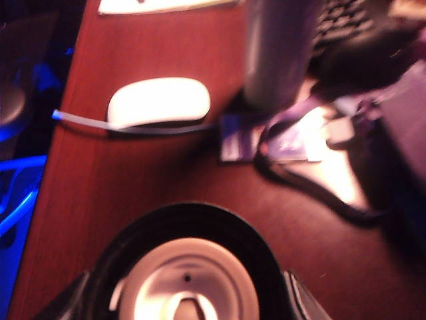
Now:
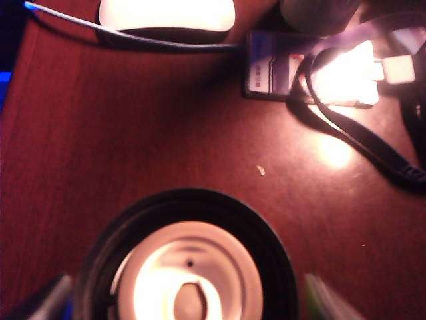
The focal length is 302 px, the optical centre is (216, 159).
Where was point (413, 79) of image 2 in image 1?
[352, 136]
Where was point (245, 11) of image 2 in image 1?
[217, 100]
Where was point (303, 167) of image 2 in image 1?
[269, 217]
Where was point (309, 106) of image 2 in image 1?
[269, 167]
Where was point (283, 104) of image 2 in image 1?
[250, 167]
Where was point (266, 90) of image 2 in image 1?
[236, 158]
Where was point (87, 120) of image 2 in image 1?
[100, 196]
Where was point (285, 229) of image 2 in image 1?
hidden
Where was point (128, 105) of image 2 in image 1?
[130, 181]
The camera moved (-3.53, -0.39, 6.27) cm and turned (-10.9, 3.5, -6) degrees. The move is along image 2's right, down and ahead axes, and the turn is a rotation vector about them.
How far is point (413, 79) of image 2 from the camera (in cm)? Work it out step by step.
In image 1: (352, 136)
Lens distortion: small
Corrected for the turn = (352, 136) rotated by (10.9, -3.5, 6) degrees = (339, 92)
Shift in x = 339 - 413 = -74 px
Pixels from centre = 339 - 216 = 123 px
Depth = (focal length × move right - pixels from centre × move ahead) / shift = (302 × (-3.53) - 123 × 6.27) / (-74) = (-1066.06 - 771.21) / (-74) = -1837.27 / (-74) = 24.8 cm
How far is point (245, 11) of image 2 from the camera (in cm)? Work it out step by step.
In image 1: (217, 100)
Lens distortion: small
Corrected for the turn = (217, 100) rotated by (10.9, -3.5, 6) degrees = (208, 37)
Shift in x = 208 - 245 = -37 px
Pixels from centre = 208 - 216 = -8 px
Depth = (focal length × move right - pixels from centre × move ahead) / shift = (302 × (-3.53) - (-8) × 6.27) / (-37) = (-1066.06 - (-50.16)) / (-37) = -1015.9 / (-37) = 27.5 cm
